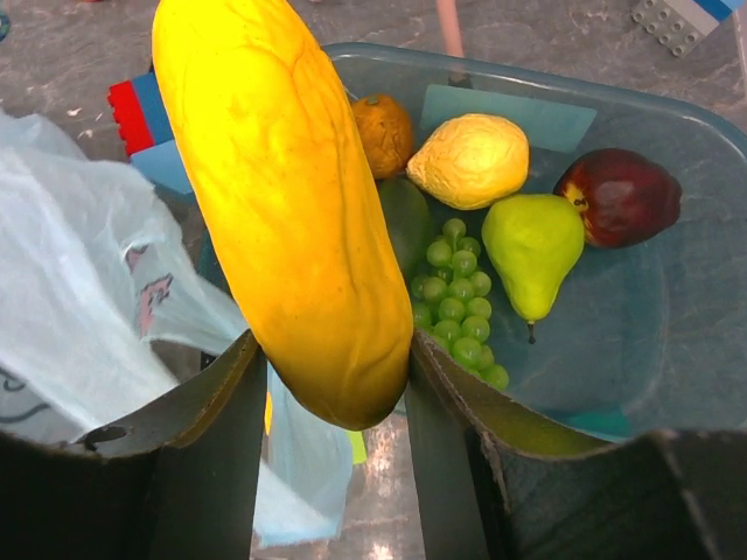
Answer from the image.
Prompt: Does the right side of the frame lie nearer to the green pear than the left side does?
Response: Yes

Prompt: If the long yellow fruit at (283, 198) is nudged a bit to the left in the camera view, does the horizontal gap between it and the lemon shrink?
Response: No

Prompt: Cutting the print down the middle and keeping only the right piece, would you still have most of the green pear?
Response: Yes

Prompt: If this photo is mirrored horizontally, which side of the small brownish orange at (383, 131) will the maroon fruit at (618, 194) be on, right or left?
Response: Left

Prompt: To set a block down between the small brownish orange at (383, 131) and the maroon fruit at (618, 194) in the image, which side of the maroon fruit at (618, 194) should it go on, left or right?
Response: Left

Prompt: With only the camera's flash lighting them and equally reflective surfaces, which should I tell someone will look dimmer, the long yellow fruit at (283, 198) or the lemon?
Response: The lemon

